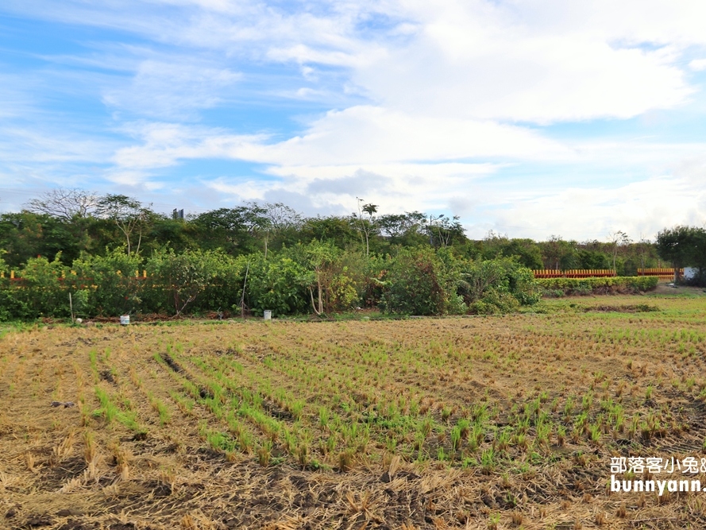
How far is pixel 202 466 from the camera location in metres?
3.55

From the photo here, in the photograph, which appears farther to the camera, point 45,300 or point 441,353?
point 45,300

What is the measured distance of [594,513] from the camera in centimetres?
286

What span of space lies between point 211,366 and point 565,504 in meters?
4.89

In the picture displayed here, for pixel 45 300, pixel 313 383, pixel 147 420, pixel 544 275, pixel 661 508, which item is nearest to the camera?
pixel 661 508

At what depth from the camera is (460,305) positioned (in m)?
14.6

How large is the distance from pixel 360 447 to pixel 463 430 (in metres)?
0.90

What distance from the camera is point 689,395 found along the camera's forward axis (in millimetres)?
5141

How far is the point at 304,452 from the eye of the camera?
3.66 m

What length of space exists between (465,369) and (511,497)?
3322mm

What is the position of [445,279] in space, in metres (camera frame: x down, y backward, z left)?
(0.40, -14.29, -2.57)

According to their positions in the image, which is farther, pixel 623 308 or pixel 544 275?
pixel 544 275

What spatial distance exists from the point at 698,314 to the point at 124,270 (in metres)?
14.8

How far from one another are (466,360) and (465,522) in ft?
14.1

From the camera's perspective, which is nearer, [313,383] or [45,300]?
[313,383]

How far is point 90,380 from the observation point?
19.9 ft

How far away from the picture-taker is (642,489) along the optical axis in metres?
3.14

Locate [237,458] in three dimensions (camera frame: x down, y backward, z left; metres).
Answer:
(1.37, -3.64, 0.81)

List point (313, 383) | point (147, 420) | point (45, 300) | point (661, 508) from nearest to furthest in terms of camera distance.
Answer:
point (661, 508)
point (147, 420)
point (313, 383)
point (45, 300)

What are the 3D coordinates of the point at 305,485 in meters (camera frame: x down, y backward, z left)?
(1.39, -3.25, 0.30)

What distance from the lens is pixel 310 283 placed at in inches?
527

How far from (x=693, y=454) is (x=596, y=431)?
653mm

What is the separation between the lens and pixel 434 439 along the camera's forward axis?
4.02 m
